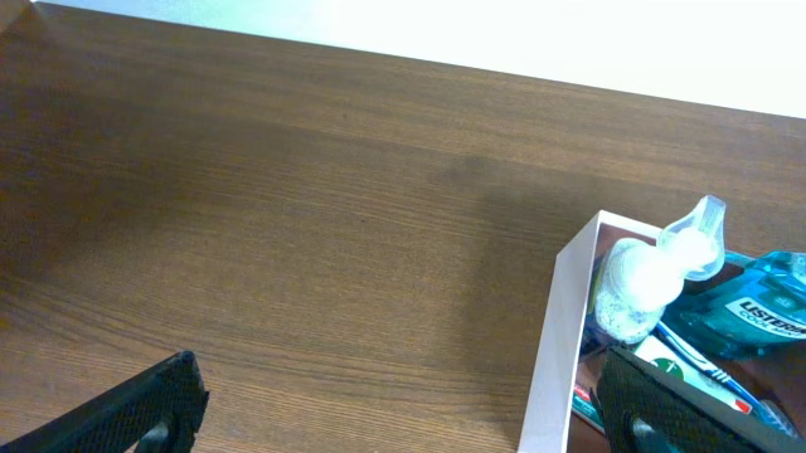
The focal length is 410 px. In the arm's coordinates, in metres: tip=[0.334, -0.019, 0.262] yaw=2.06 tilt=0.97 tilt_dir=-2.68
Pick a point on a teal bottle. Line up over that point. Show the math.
Teal bottle: at (739, 318)
Where the gripper would land: (387, 431)
Error right in the picture ≈ 0.276 m
Error up in the picture ≈ 0.078 m
Picture right, in the arm's axes = (cos(yaw), sin(yaw)) = (cos(2.06), sin(2.06)) = (-0.470, 0.883)
Picture up, in the arm's axes = (-sin(yaw), cos(yaw)) = (-0.883, -0.470)
Move = error right * picture right + error up * picture up = 0.276 * (-0.470, 0.883) + 0.078 * (-0.883, -0.470) = (-0.199, 0.207) m
Goal = tip + move = (0.334, -0.019) + (-0.199, 0.207) = (0.135, 0.188) m
Distance to move = sqrt((-0.199)^2 + 0.207^2) = 0.287 m
Lined up before the move (within 0.02 m)? 0.287 >= 0.02, so no
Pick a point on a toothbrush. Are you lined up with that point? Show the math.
Toothbrush: at (737, 389)
Where the gripper would land: (387, 431)
Error right in the picture ≈ 0.279 m
Error up in the picture ≈ 0.030 m
Picture right, in the arm's axes = (cos(yaw), sin(yaw)) = (cos(2.06), sin(2.06)) = (-0.470, 0.883)
Picture up, in the arm's axes = (-sin(yaw), cos(yaw)) = (-0.883, -0.470)
Move = error right * picture right + error up * picture up = 0.279 * (-0.470, 0.883) + 0.030 * (-0.883, -0.470) = (-0.158, 0.232) m
Goal = tip + move = (0.334, -0.019) + (-0.158, 0.232) = (0.176, 0.213) m
Distance to move = sqrt((-0.158)^2 + 0.232^2) = 0.281 m
Lined up (within 0.02 m)? 0.281 >= 0.02, so no
